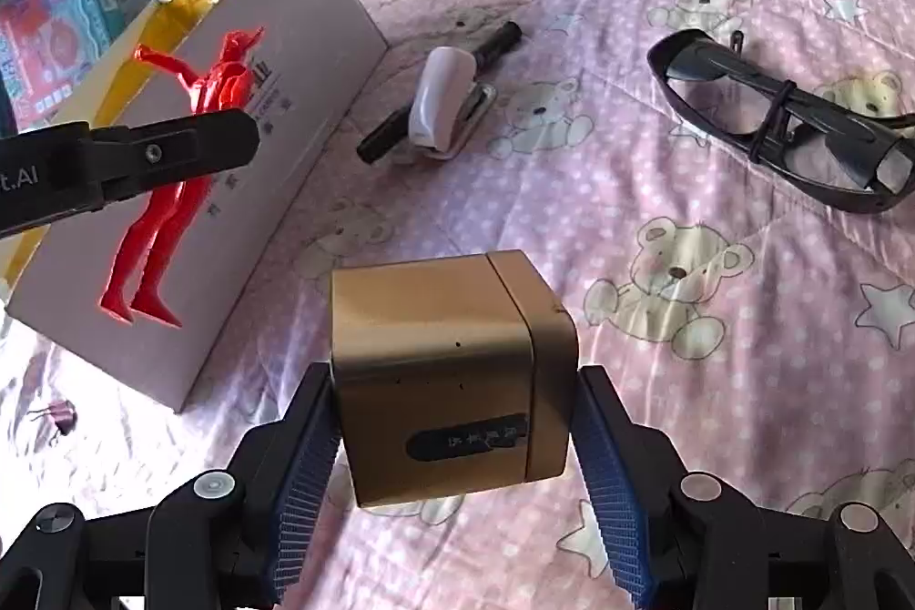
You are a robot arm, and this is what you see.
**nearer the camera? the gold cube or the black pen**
gold cube

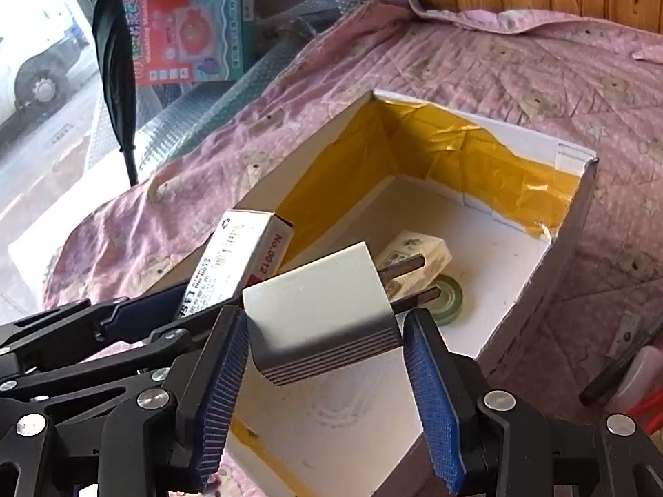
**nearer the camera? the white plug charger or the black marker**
white plug charger

